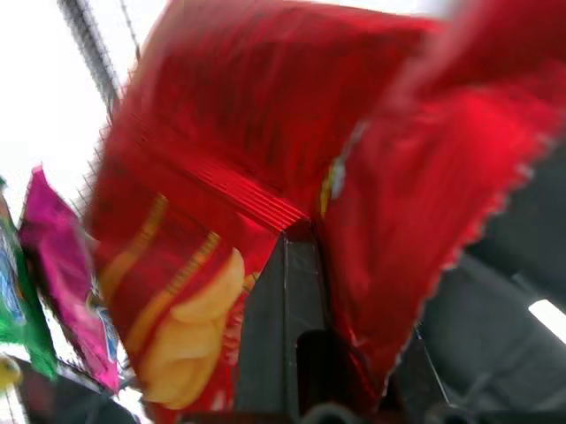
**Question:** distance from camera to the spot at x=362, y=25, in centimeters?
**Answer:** approx. 8.7 cm

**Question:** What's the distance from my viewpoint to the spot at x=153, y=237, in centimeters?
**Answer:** approx. 13.4 cm

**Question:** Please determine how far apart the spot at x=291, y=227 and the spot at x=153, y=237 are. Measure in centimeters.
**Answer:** approx. 7.3 cm

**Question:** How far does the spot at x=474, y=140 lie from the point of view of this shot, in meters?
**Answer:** approx. 0.071 m

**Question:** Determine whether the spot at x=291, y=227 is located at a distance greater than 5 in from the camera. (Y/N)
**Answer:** N

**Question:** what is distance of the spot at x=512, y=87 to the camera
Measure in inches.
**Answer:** approx. 3.0 in

